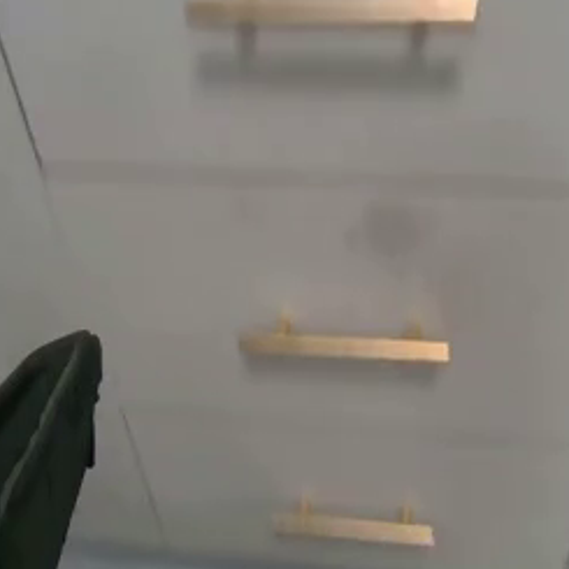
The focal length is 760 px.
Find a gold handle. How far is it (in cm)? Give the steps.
Location: (251, 8)
Endpoints: (186, 6), (477, 9)
Span in the image = √((477 - 186)² + (9 - 6)²) = 291 px
True span ≈ 14.8 cm
Distance from the camera = focal length × true span / span in the image = 760 × 14.8 / 291 = 38.7 cm
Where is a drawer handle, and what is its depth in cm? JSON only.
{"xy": [400, 533], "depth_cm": 71.3}
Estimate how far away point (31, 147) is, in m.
0.47
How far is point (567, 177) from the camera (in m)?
0.44
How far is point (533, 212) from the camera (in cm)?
46.2
